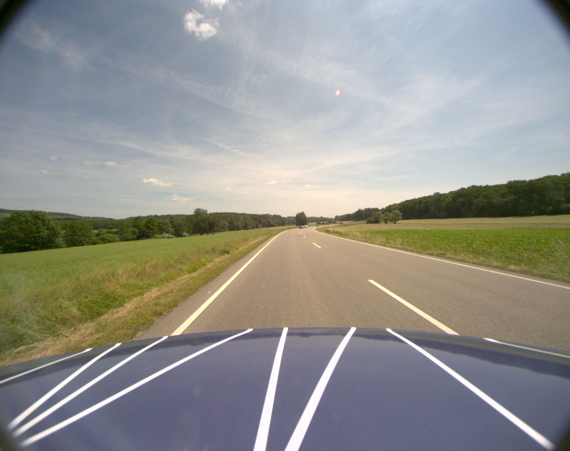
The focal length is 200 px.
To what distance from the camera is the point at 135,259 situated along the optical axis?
43.5 feet

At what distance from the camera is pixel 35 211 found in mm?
74725

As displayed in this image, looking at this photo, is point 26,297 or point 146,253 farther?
point 146,253

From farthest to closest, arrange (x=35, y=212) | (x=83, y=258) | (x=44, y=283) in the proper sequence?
(x=35, y=212), (x=83, y=258), (x=44, y=283)

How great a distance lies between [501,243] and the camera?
20.0 metres

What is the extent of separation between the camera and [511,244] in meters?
19.0

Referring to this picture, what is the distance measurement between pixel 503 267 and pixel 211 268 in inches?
463

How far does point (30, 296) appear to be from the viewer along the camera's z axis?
246 inches

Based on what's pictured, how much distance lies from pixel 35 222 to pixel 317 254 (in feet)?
365

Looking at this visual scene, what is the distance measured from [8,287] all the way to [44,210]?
108m

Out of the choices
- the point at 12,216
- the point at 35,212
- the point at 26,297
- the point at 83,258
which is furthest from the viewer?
the point at 35,212

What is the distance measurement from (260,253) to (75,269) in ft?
31.0

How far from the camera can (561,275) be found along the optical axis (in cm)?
635

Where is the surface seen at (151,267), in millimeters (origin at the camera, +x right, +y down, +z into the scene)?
(-6834, 1990, 10168)

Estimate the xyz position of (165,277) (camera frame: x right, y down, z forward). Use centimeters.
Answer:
(-431, 177, 715)

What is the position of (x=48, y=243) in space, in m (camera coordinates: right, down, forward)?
(-90.76, 6.17, 76.48)

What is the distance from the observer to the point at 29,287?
7128 mm

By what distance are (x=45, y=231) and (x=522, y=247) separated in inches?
4898

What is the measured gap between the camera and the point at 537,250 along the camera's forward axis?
15404 millimetres

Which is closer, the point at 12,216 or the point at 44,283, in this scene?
the point at 44,283

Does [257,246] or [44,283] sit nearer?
[44,283]

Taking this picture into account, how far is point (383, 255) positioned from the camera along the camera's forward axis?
1045 cm

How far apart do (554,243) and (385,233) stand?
22106 mm
